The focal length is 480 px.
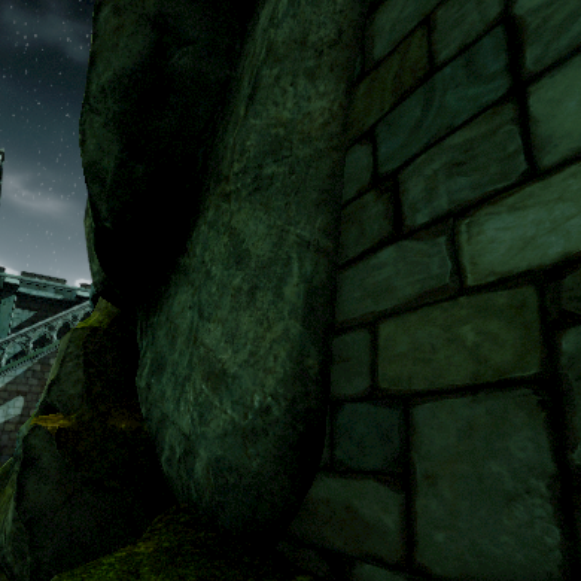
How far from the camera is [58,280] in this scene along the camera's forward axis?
28406 mm

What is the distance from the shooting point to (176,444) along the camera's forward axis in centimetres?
397

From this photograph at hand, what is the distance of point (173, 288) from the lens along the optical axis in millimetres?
4724

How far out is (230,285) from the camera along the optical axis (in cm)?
393

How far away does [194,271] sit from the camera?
14.7ft

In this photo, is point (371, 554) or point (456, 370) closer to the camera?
point (456, 370)

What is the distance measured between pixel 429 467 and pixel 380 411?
43 centimetres

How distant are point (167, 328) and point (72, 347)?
354 cm

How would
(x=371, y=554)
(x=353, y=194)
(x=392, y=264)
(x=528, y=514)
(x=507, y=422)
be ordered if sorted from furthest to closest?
1. (x=353, y=194)
2. (x=392, y=264)
3. (x=371, y=554)
4. (x=507, y=422)
5. (x=528, y=514)

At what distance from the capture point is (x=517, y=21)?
7.80 ft

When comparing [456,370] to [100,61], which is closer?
[456,370]

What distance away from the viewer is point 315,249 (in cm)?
335

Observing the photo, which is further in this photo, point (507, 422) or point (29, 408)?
point (29, 408)

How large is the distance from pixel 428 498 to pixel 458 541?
228mm

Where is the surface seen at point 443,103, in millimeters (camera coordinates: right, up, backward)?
(827, 1002, -2686)

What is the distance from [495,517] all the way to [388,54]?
2795mm

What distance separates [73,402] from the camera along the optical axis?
6.73 metres

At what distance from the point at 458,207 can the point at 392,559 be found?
70.3 inches

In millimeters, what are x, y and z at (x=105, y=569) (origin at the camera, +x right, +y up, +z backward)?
(-1128, -1702, -2758)

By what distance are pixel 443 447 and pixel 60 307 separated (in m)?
25.8

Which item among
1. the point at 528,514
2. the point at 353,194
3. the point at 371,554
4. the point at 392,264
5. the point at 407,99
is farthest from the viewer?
the point at 353,194

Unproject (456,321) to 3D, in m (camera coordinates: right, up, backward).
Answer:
(0.79, -0.15, -2.28)

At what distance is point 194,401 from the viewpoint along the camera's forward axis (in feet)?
12.6
